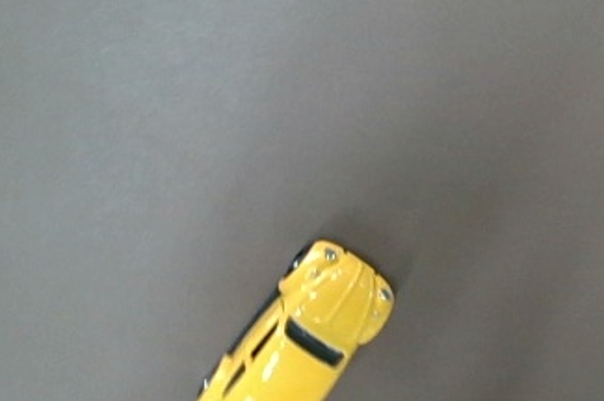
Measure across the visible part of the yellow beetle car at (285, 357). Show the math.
Real span ~ 4.8 cm
Opposite edges: (245, 327), (329, 389)
Span in pixels = sqrt((329 - 245)**2 + (389 - 327)**2) = 104 px
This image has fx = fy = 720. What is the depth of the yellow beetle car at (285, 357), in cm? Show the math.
Distance = focal length * real span / span in pixels = 720 * 4.8 / 104 = 33.2 cm
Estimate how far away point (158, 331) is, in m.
0.330
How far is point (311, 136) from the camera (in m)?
0.328
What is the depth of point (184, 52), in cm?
31.4
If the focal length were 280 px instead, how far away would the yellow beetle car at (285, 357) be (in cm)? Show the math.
Distance = focal length * real span / span in pixels = 280 * 4.8 / 104 = 12.9 cm
